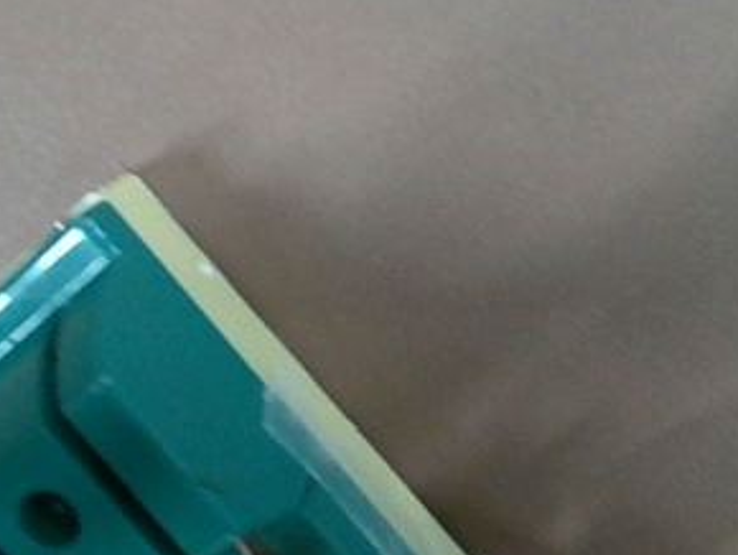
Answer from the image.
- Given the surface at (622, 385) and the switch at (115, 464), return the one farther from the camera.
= surface at (622, 385)
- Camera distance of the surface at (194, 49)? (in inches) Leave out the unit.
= 6.0
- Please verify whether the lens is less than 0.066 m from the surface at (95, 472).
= no
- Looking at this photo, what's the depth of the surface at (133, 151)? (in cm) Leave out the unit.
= 15.9
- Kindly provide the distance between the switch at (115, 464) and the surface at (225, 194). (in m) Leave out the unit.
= 0.051
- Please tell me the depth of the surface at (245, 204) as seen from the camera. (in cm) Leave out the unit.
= 15.9
